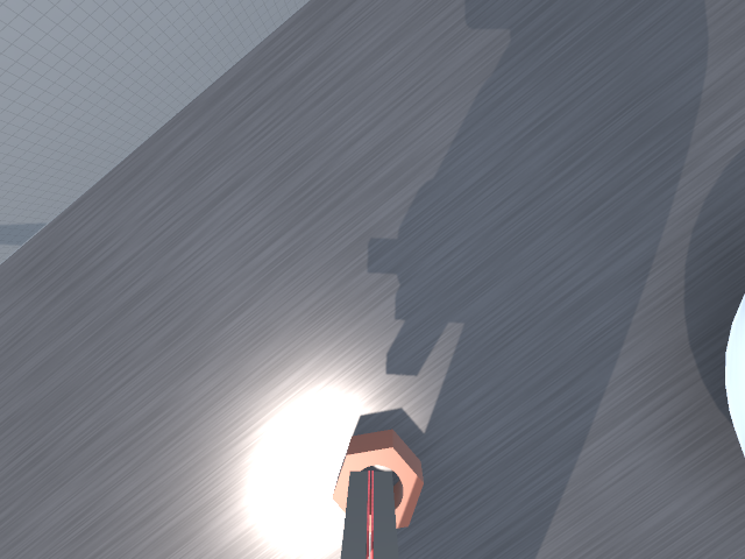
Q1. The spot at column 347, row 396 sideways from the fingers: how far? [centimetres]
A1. 1.3 cm left

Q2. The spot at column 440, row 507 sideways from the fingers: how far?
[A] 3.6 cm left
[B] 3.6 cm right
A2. [B]

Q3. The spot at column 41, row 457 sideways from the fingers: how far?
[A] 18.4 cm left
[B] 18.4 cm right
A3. [A]

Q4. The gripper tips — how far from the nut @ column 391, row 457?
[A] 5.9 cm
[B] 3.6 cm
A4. [B]

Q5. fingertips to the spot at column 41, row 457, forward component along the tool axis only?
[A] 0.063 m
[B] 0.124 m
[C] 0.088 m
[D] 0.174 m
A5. [A]

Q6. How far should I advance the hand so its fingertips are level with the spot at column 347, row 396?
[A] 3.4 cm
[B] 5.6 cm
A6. [B]

